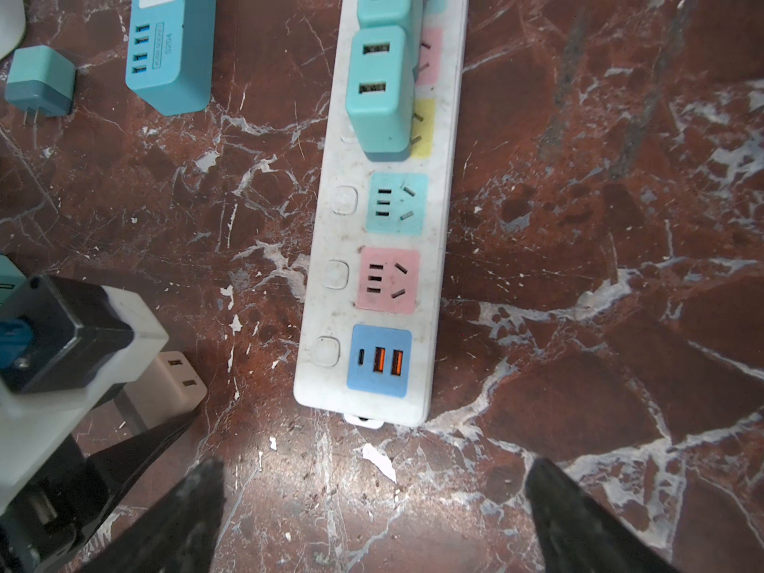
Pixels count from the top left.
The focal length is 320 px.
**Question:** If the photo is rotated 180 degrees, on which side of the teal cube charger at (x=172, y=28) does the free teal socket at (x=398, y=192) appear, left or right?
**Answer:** left

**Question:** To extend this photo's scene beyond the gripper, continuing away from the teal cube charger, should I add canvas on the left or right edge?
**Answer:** right

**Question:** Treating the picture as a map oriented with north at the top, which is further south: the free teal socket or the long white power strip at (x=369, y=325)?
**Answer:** the long white power strip

